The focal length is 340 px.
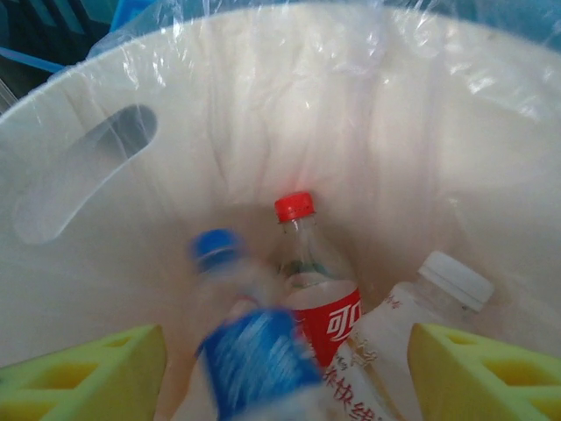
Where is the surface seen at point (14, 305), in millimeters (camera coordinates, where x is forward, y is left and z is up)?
(146, 115, -39)

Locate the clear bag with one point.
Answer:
(421, 88)

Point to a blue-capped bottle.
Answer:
[255, 351]

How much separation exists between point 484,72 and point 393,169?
73 millimetres

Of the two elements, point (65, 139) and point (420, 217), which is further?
point (420, 217)

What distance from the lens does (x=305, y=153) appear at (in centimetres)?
22.8

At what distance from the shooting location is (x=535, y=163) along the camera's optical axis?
0.469 feet

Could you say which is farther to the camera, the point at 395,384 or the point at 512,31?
the point at 395,384

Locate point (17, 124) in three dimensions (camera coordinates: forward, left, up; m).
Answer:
(0.143, 0.111, 0.038)

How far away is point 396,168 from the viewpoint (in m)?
0.207

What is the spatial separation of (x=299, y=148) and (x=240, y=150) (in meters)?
0.039

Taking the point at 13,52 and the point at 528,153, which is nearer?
the point at 528,153

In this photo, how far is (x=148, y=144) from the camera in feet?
0.644

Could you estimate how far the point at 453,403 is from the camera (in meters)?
0.071

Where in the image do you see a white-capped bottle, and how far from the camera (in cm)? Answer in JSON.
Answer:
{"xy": [443, 285], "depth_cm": 20.0}

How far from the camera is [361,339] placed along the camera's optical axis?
0.669ft

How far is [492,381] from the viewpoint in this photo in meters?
0.061

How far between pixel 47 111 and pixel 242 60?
97 mm

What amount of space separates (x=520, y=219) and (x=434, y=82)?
77 mm

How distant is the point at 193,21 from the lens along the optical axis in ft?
0.549
